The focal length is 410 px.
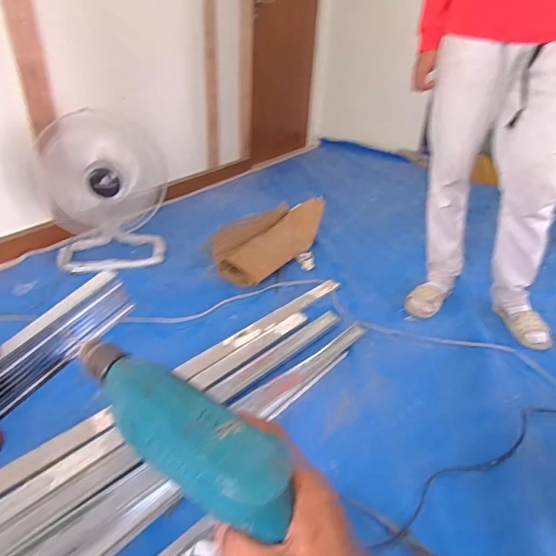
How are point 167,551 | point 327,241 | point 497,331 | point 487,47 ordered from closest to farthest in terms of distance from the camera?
point 167,551
point 487,47
point 497,331
point 327,241

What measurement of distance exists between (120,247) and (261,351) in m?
0.788

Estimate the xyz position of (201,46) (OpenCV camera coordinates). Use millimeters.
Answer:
(-374, -1134, 2000)

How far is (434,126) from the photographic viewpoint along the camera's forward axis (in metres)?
1.190

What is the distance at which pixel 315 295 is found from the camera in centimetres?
146.1

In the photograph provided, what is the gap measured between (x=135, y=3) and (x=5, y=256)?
3.708 feet

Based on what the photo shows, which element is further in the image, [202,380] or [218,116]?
[218,116]

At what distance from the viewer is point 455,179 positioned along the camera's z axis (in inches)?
48.38

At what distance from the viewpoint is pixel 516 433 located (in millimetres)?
943

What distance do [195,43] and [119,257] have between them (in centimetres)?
113.9

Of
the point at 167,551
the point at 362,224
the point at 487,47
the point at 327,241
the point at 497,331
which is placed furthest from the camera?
the point at 362,224

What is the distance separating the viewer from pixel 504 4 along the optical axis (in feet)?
3.345

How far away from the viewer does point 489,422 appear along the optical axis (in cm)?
95.8

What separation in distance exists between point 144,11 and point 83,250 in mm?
1034

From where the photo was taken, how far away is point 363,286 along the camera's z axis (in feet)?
4.852

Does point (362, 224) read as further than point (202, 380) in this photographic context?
Yes

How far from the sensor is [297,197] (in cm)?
220.4

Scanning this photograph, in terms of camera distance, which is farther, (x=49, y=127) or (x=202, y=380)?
(x=49, y=127)

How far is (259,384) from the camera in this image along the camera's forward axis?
1.075m

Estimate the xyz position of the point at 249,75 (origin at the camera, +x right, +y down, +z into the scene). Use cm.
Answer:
(-16.1, -115.8, 233.0)

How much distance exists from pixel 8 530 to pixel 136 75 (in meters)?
1.676

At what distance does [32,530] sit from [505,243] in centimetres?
140.4

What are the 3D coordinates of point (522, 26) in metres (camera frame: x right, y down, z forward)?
(0.605, -0.624, 1.011)
